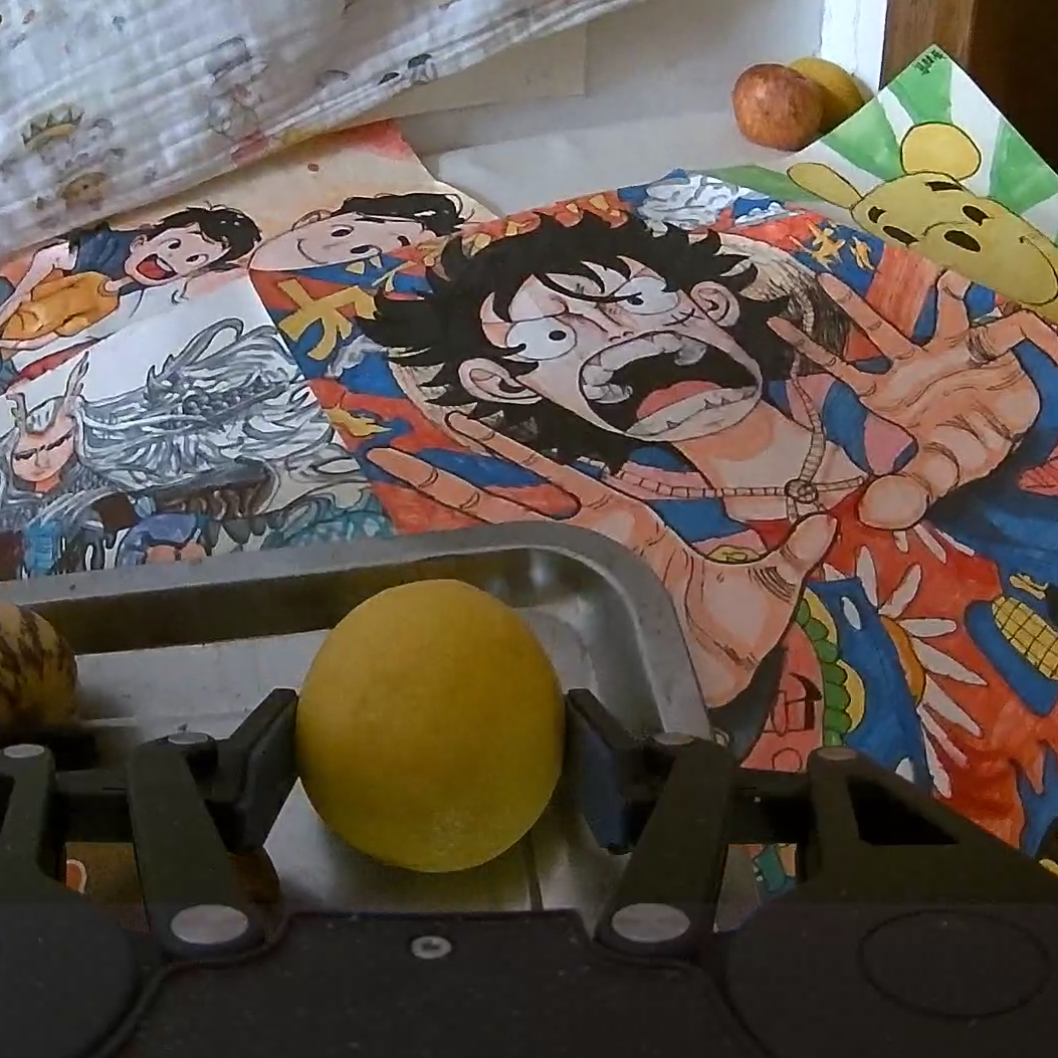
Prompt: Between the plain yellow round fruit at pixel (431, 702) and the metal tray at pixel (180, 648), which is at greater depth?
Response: the metal tray

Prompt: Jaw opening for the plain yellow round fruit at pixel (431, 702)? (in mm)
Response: 47mm

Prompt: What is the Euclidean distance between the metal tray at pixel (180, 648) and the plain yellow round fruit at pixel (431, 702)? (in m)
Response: 0.115m

